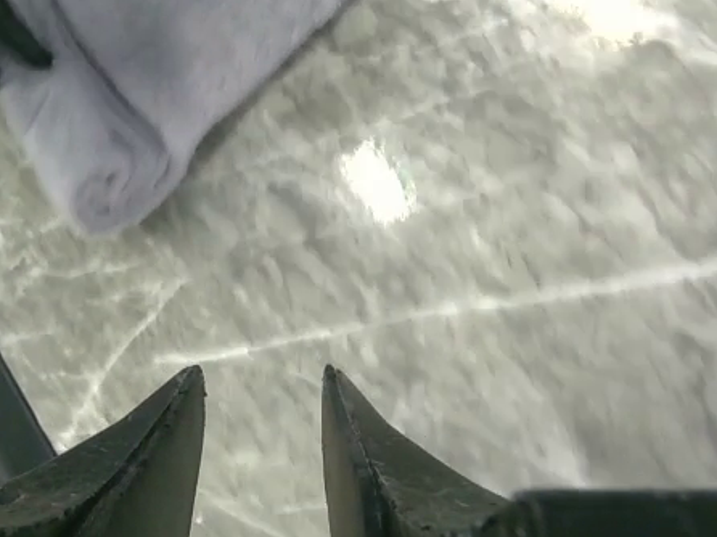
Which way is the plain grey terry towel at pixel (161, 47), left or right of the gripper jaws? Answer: left
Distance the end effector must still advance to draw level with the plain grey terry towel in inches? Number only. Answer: 7.3
